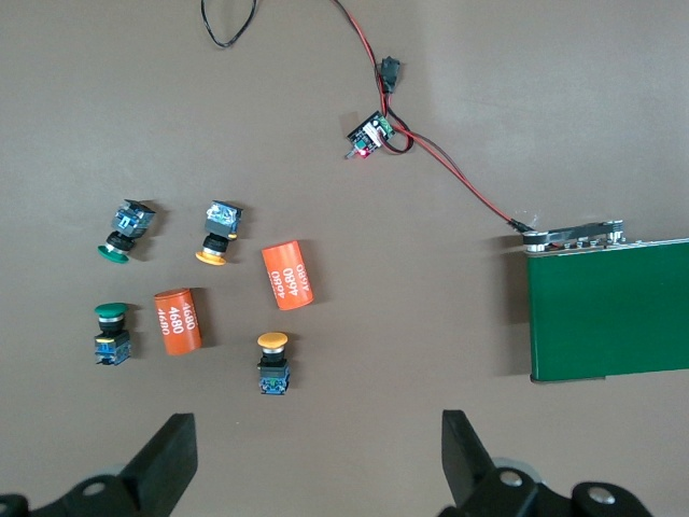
Query: How far into the scene is pixel (x=29, y=122), counting from the camera?
[A] 40.3 inches
[B] 21.1 inches
[C] 147.8 inches
[D] 77.2 inches
Result: [B]
Query: How far into the scene is pixel (x=78, y=85), counting from the camera?
[A] 37.9 inches
[B] 11.2 inches
[C] 6.1 inches
[D] 20.6 inches
Result: [D]
Query: How far into the scene is pixel (x=652, y=250), counting from the camera?
[A] 10.2 inches
[B] 17.9 inches
Result: [B]
